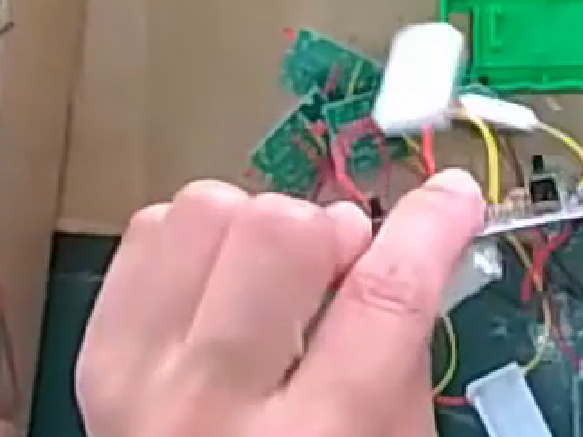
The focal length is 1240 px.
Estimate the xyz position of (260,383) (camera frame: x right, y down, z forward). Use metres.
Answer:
(-0.005, 0.029, 0.220)

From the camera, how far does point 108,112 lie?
0.494 meters

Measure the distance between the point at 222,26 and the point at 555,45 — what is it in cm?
12.6

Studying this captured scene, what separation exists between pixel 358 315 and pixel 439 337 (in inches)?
8.73

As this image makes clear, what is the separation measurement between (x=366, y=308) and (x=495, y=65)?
225 millimetres

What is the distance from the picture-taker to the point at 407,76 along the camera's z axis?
0.387 m

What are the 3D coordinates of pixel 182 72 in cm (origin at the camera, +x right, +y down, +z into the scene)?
(-4.0, -5.5, 48.4)

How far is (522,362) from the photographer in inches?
17.49

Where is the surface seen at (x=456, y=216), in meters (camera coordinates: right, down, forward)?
(0.033, 0.000, 0.250)

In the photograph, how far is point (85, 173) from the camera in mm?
496

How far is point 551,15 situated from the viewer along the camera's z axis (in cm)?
43.4

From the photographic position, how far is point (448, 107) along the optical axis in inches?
14.65

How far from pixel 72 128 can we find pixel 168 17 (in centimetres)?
5.6

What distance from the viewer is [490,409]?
44.3 cm

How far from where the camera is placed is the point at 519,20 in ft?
1.427

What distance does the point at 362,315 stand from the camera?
0.229 m
